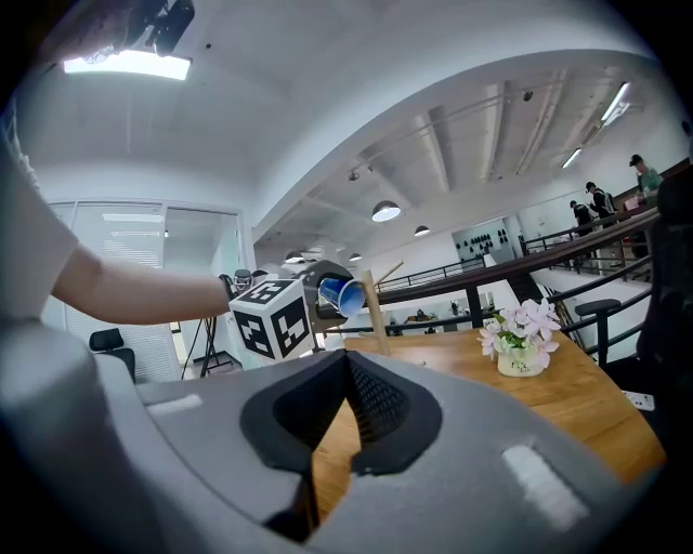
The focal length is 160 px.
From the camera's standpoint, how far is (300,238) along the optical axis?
5.673m

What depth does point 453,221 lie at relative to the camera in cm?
539.3

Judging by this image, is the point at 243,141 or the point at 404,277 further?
the point at 404,277

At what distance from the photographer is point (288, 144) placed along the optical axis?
152.3 centimetres

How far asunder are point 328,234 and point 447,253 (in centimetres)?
466.7

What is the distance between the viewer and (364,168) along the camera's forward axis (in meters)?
3.030

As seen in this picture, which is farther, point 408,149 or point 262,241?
point 262,241

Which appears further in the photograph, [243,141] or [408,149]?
[408,149]

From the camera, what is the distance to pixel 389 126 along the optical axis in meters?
0.954

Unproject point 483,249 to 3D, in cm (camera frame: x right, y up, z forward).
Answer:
(593.9, 89.1, 588.8)

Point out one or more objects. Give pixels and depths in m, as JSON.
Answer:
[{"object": "blue cup", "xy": [344, 295], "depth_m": 0.283}]

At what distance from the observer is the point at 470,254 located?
6.156 meters

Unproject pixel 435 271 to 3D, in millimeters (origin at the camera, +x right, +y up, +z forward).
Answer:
(3441, -48, 5894)

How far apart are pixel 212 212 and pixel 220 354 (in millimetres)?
3778

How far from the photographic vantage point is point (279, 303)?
143 millimetres

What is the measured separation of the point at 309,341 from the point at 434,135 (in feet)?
13.311

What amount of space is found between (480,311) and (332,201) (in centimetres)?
430.6

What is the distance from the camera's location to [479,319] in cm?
68.0
